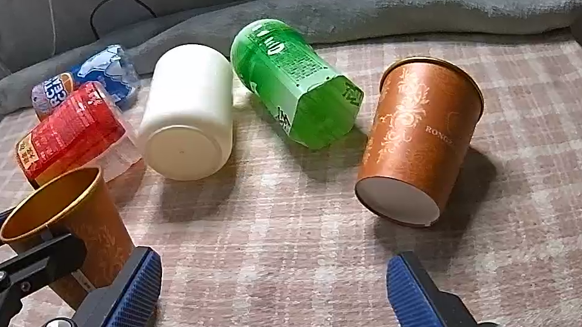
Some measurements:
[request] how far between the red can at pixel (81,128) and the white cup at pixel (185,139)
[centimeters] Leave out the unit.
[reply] 9.2
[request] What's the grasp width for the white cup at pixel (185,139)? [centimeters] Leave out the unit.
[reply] 6.4
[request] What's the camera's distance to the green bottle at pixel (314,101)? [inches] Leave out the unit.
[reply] 9.7
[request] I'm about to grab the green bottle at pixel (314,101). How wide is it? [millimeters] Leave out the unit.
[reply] 54
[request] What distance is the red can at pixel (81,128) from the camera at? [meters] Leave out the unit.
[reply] 0.268
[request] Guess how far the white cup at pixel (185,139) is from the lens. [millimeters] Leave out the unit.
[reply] 256
